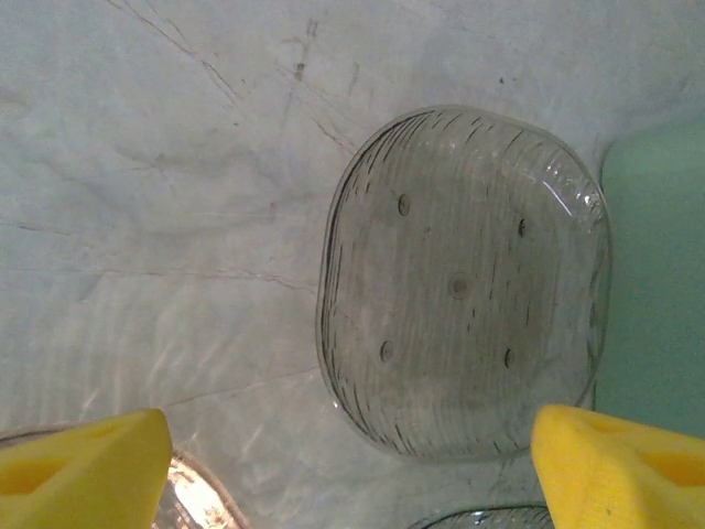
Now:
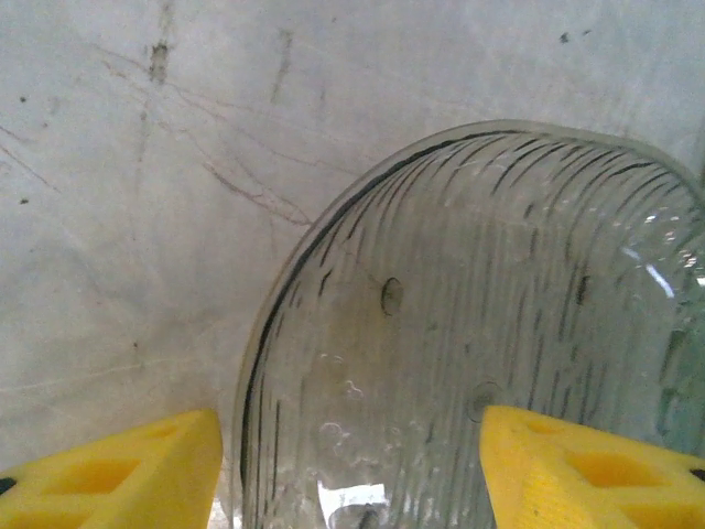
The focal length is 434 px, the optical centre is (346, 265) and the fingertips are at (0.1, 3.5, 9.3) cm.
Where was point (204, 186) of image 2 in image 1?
[313, 129]
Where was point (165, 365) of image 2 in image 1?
[284, 218]
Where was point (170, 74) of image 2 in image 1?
[303, 76]
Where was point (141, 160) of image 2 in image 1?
[287, 113]
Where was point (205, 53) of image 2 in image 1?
[319, 69]
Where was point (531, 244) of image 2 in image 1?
[487, 191]
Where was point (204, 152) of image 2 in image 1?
[314, 113]
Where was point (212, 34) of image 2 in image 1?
[323, 61]
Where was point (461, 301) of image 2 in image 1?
[444, 217]
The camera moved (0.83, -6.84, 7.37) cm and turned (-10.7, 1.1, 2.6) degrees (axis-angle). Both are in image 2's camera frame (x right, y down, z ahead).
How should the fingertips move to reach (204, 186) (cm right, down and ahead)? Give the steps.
In image 1: (313, 129)
Lens distortion: small
With the camera's turn undone = (313, 129) rotated by (10.7, -1.1, -2.6) degrees = (293, 35)
Shift in y = 35 − 186 = -151 px
Pixels from centre = 35 − 265 = -230 px
Depth = (focal length × move down − pixels from centre × move ahead) / shift = (434 × (-6.84) − (-230) × 7.37) / (-151) = (-2968.56 − (-1695.1)) / (-151) = -1273.46 / (-151) = 8.4 cm
Right of the camera = (x − centre x) × depth / focal length = (204 − 346) × 8.4 / 434 = -2.7 cm
Down from the camera = (y − centre y) × depth / focal length = (186 − 265) × 8.4 / 434 = -1.5 cm
From the fingertips = (right, down, depth) − fingertips = (-2.7, -1.5, 8.4) − (0.1, 3.5, 9.3) = (-2.8, -5.0, -0.9) cm
Would closing now pinch that exact spot? no
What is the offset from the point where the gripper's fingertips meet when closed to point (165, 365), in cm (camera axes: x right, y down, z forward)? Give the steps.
In image 1: (284, 218)
Lens distortion: small
With the camera's turn undone = (284, 218) rotated by (10.7, -1.1, -2.6) degrees = (269, 136)
Shift in y = 136 − 365 = -229 px
Pixels from centre = 136 − 265 = -129 px
Depth = (focal length × move down − pixels from centre × move ahead) / shift = (434 × (-6.84) − (-129) × 7.37) / (-229) = (-2968.56 − (-950.73)) / (-229) = -2017.83 / (-229) = 8.8 cm
Right of the camera = (x − centre x) × depth / focal length = (165 − 346) × 8.8 / 434 = -3.7 cm
Down from the camera = (y − centre y) × depth / focal length = (365 − 265) × 8.8 / 434 = 2.0 cm
From the fingertips = (right, down, depth) − fingertips = (-3.7, 2.0, 8.8) − (0.1, 3.5, 9.3) = (-3.8, -1.5, -0.5) cm
Would closing now pinch that exact spot? maybe
